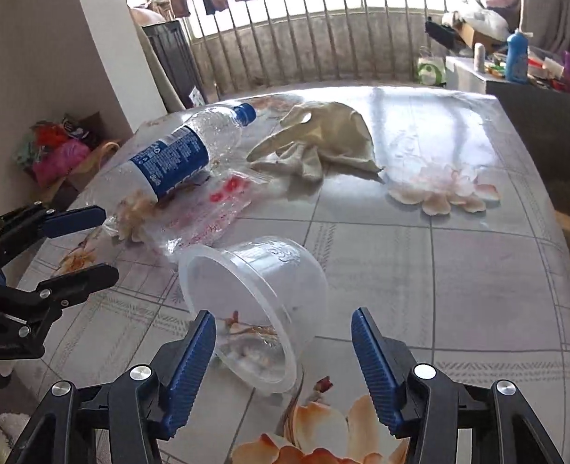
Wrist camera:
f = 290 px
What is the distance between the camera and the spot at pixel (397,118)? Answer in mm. 361
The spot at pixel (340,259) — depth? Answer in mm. 215
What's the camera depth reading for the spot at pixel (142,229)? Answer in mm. 299
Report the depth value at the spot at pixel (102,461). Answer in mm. 124
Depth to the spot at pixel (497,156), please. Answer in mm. 265
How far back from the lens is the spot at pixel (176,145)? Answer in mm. 299
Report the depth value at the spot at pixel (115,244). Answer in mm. 298
